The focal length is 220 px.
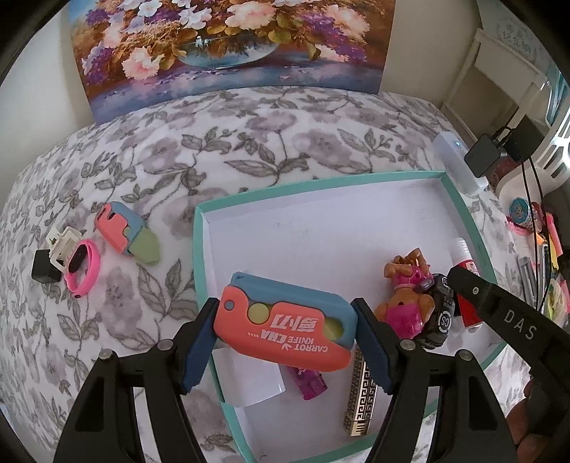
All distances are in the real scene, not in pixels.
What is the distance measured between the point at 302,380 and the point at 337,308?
0.293 ft

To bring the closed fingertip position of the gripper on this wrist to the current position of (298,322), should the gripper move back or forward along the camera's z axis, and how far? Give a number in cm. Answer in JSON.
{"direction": "back", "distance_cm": 3.6}

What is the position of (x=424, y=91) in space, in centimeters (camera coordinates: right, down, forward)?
(35.6, -39.0, 36.6)

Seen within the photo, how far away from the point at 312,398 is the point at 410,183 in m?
0.245

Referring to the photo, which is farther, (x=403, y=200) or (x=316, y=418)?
(x=403, y=200)

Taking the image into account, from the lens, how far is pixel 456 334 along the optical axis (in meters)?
0.163

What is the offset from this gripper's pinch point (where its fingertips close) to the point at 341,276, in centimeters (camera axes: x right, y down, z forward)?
(5.1, -0.7, 5.6)

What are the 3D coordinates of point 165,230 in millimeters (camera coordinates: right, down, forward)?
(-120, -14, 199)

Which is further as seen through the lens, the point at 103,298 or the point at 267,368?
the point at 103,298

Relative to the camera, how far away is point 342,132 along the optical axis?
0.266 meters

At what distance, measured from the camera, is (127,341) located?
15.4 cm

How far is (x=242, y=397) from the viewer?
12.2 centimetres

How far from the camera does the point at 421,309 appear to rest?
13.7 cm

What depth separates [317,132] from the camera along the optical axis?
0.863 ft

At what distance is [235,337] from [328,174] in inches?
7.85

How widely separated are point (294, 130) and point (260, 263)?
0.614ft

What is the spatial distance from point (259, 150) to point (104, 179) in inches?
9.12

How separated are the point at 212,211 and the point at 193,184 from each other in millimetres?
62

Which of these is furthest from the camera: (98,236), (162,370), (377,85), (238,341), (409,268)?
(377,85)

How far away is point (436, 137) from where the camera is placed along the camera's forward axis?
270mm

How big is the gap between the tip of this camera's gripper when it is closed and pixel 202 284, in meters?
0.065

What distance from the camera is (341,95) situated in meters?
0.314

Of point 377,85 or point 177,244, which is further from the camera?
point 377,85

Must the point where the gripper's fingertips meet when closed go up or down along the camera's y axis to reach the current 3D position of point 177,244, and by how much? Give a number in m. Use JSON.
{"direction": "up", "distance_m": 0.035}

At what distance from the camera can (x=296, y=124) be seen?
0.268 m

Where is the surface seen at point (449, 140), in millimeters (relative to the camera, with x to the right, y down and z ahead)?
(272, -171, 251)

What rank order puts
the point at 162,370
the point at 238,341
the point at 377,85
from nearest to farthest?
the point at 162,370
the point at 238,341
the point at 377,85
